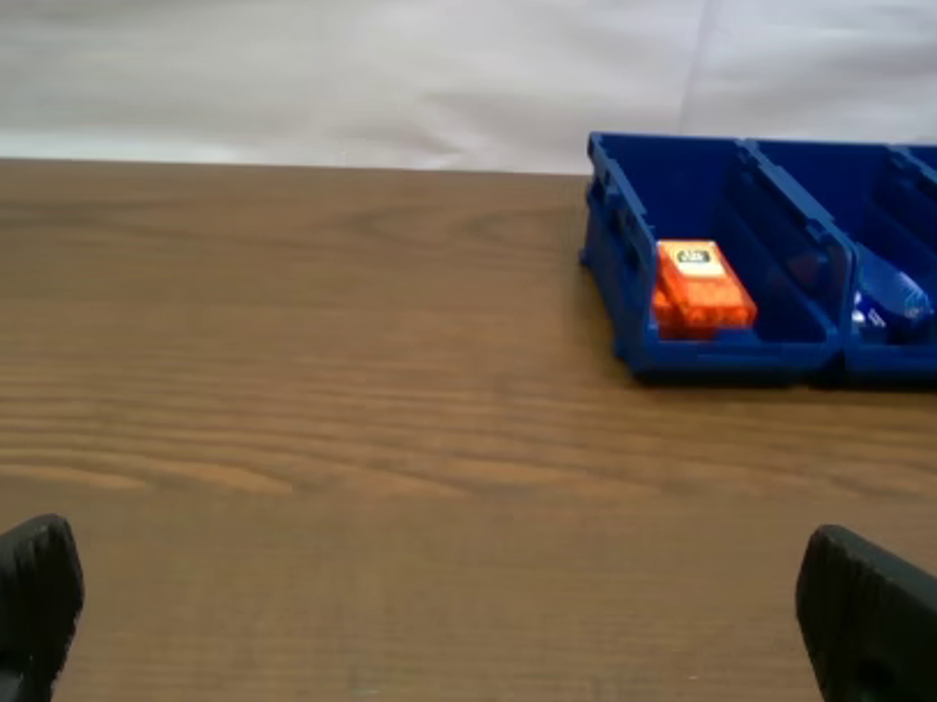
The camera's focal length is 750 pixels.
What's the lateral misalignment of the orange pack relative to the jaws? Tell me briefly.
Answer: Best guess: 0.124 m right.
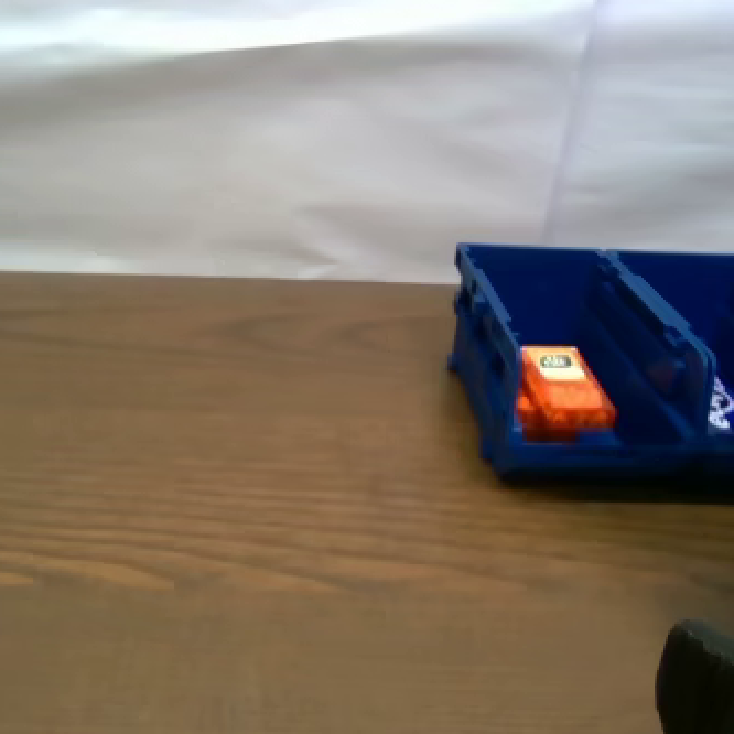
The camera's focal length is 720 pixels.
What's the lateral misalignment of the orange pack relative to the jaws? Tell me briefly.
Answer: Best guess: 0.123 m right.
